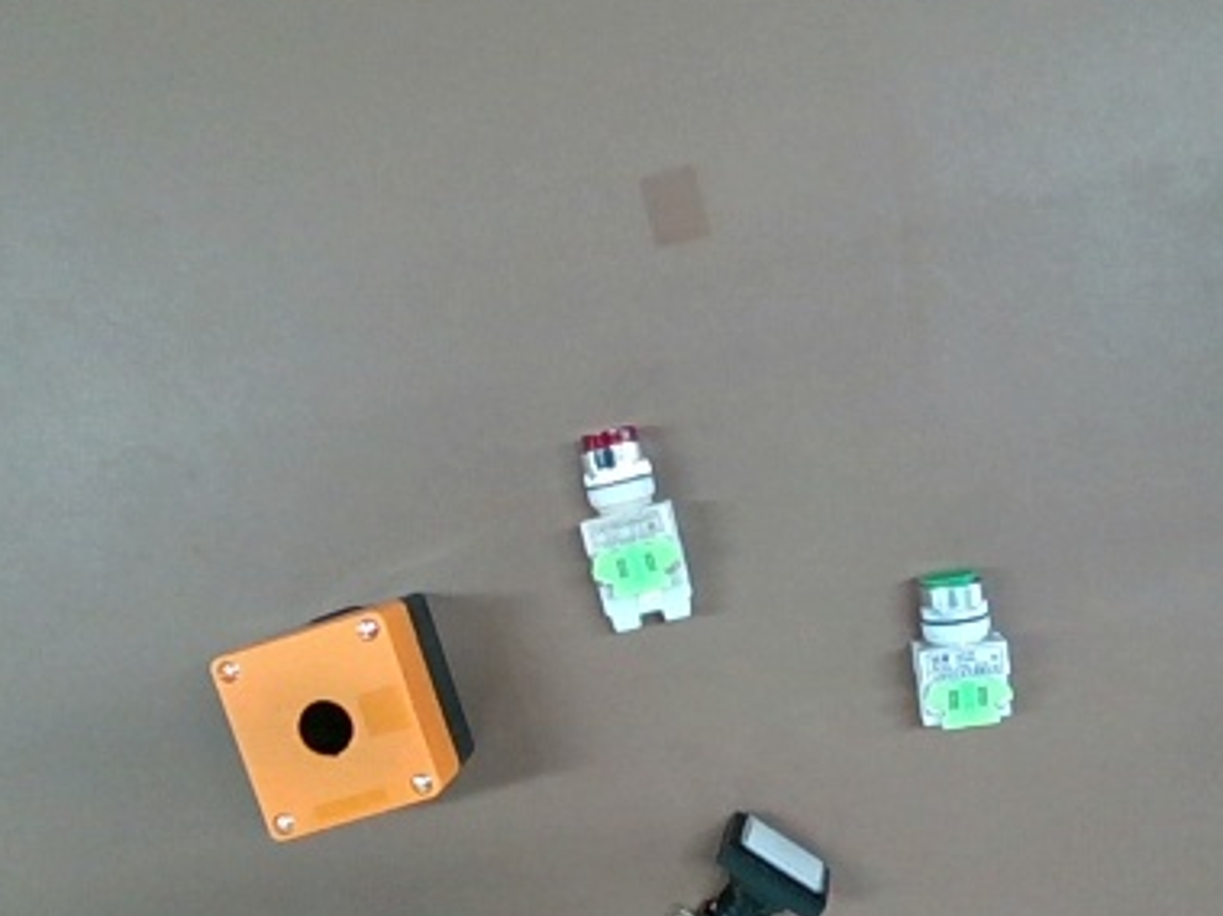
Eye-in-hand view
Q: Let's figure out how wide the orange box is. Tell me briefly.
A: The real-world width of the orange box is close to 8.4 cm.
